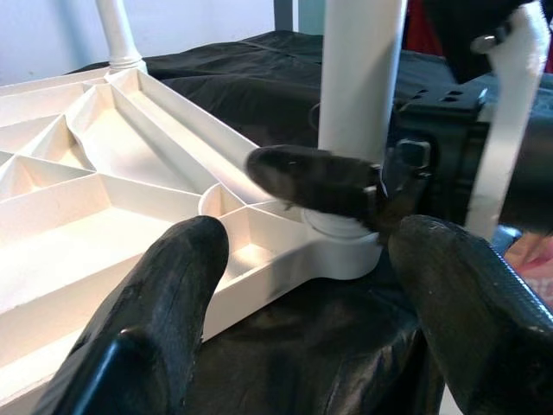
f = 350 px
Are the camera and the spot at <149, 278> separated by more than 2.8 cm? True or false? True
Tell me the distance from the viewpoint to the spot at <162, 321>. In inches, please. 2.4 in
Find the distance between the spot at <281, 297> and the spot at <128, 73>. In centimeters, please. 38.8 cm
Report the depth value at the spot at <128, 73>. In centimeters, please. 44.9 cm
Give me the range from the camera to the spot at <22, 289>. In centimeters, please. 19.2 cm
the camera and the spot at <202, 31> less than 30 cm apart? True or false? False
